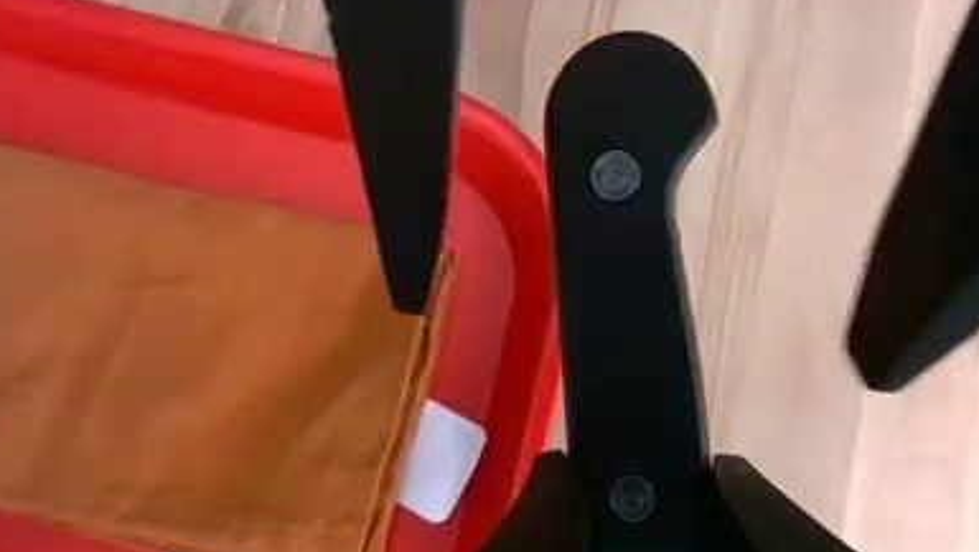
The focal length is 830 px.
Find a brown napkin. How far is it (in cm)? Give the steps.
Location: (87, 347)
Endpoints: (31, 514), (110, 172)
Span in the image = √((110 − 31)² + (514 − 172)²) = 351 px
Actual span ≈ 11.8 cm
Depth = focal length × actual span ÷ span in the image = 830 × 11.8 ÷ 351 = 27.9 cm
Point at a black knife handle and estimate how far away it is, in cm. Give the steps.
Location: (629, 103)
Endpoints: (569, 418), (704, 418)
Span in the image = 704 − 569 = 135 px
Actual span ≈ 1.6 cm
Depth = focal length × actual span ÷ span in the image = 830 × 1.6 ÷ 135 = 9.8 cm
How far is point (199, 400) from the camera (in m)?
0.267
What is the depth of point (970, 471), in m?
0.305
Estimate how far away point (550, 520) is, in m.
0.083
